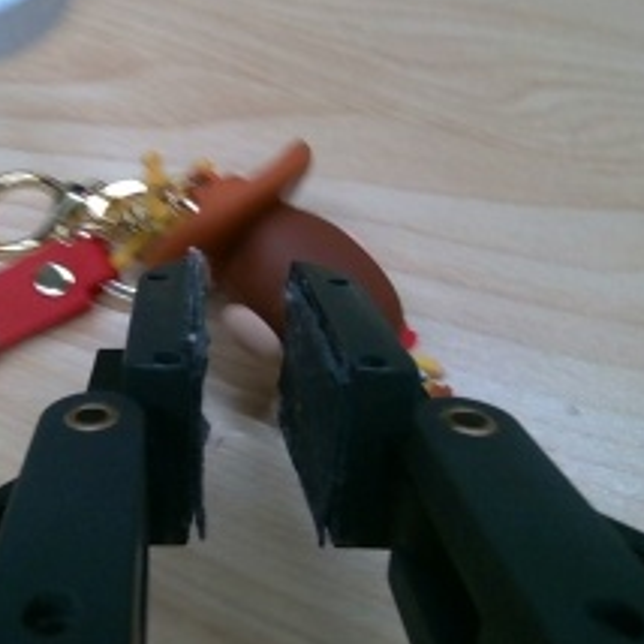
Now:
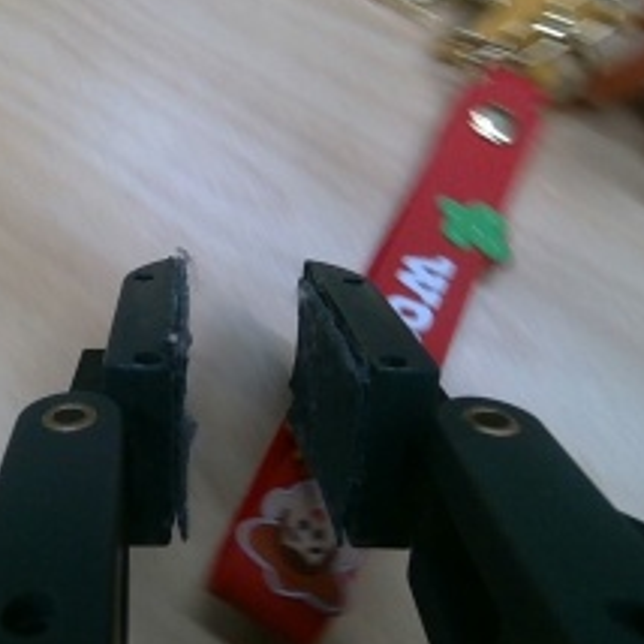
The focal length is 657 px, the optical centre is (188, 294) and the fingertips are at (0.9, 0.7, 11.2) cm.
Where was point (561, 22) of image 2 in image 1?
[134, 216]
